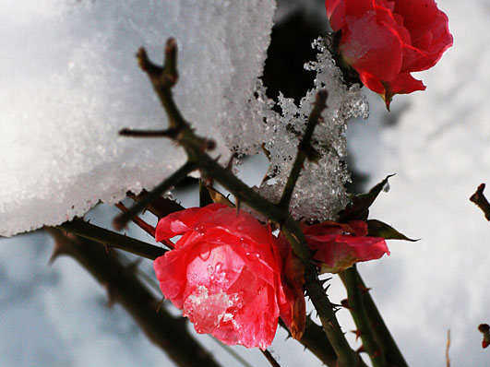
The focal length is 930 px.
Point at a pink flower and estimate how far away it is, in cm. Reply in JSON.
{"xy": [228, 275], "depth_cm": 30.5}
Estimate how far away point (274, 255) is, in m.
0.299
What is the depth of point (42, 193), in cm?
30.6
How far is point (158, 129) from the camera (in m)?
0.298
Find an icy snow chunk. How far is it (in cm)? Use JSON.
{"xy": [325, 140], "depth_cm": 34.3}
